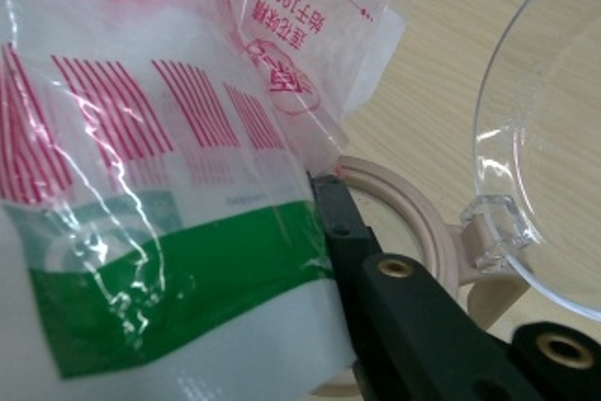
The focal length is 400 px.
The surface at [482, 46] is 0.0 centimetres above the table.
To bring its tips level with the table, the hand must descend 11.6 centimetres.
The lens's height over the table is 21.0 centimetres.
